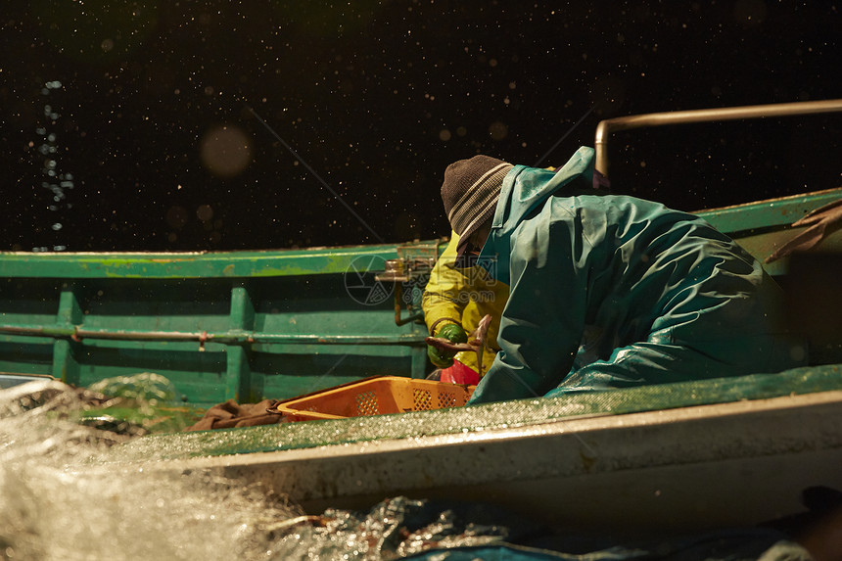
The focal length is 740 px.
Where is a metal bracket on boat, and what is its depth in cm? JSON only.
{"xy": [406, 278], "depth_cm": 284.8}
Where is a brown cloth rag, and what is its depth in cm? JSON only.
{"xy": [237, 415], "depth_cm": 230.7}
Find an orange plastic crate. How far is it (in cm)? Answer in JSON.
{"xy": [375, 397], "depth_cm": 226.6}
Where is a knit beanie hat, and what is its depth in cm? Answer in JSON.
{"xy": [472, 194], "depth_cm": 182.4}
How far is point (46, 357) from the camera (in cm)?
338.5
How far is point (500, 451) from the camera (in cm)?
118.4
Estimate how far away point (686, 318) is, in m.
1.440
